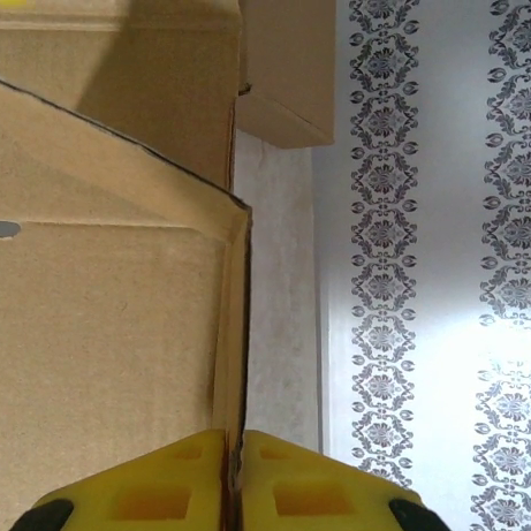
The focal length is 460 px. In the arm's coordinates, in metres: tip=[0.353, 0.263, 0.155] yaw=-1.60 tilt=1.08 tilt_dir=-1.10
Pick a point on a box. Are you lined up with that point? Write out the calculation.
Box: at (53, 339)
Spot straight below the gripper: (109, 423)
Gap right in the image ~ -0.007 m
Gap up in the image ~ 0.022 m
Image right, in the arm's axes = (cos(yaw), sin(yaw)) = (cos(-1.60), sin(-1.60)) = (-0.029, -1.000)
Image up, in the arm's axes = (-sin(yaw), cos(yaw)) = (1.000, -0.029)
Move = gap right * image right + gap up * image up = -0.007 * (-0.029, -1.000) + 0.022 * (1.000, -0.029) = (0.022, 0.006) m
New position = tip + move = (0.353, 0.263) + (0.022, 0.006) = (0.375, 0.269) m
Length of the move = sqrt(0.022**2 + 0.006**2) = 0.023 m
Lined up (within 0.02 m)? 0.023 >= 0.02, so no
